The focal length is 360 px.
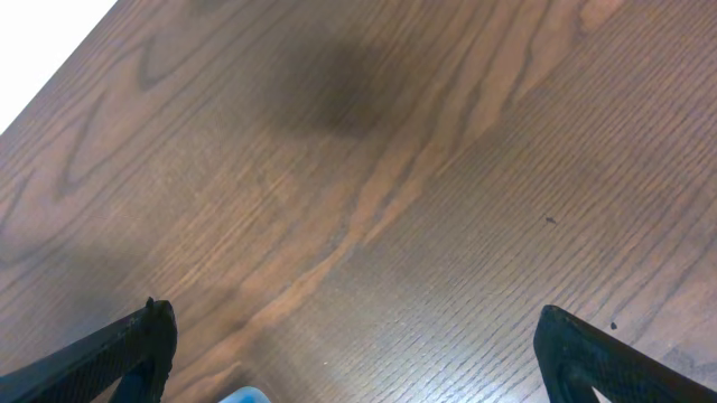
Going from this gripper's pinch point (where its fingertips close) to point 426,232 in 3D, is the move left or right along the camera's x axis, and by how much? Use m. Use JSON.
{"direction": "right", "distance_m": 0.053}

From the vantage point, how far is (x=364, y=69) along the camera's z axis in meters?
0.292

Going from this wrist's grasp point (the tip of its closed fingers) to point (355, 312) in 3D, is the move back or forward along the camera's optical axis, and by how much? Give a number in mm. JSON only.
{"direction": "forward", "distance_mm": 181}

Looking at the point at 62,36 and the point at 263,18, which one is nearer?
the point at 263,18

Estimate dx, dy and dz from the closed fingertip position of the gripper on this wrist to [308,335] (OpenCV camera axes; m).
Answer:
(-0.036, 0.071, 0.188)

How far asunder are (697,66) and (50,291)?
0.556m

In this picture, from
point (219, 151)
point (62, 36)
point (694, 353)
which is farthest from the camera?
point (62, 36)

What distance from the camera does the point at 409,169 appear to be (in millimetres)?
277

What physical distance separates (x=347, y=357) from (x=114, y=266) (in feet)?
0.753

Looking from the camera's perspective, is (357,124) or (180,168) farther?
(180,168)

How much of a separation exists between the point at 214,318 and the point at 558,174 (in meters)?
0.289

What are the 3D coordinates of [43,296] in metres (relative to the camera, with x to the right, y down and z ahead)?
(-0.300, 0.092, 0.346)

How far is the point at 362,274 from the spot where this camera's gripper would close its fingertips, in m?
0.184

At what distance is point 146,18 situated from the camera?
349 millimetres

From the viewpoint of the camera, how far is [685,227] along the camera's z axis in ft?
0.759

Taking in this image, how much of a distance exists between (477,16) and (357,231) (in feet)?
0.617

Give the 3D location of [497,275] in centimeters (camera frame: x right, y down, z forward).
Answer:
(10.0, 5.3, 25.5)

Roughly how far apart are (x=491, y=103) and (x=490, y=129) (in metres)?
0.019

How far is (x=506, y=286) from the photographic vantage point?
25.3 centimetres

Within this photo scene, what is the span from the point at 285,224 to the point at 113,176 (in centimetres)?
18.2

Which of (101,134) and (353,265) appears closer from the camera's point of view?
(353,265)

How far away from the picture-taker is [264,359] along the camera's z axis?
0.949ft

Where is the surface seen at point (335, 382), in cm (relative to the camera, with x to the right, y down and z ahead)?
(-1.5, 13.8, 27.5)

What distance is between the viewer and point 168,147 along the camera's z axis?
32.9 cm

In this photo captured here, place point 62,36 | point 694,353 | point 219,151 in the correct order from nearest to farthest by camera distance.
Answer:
point 694,353, point 219,151, point 62,36

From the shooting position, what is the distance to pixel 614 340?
7.3cm

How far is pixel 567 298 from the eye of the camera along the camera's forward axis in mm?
243
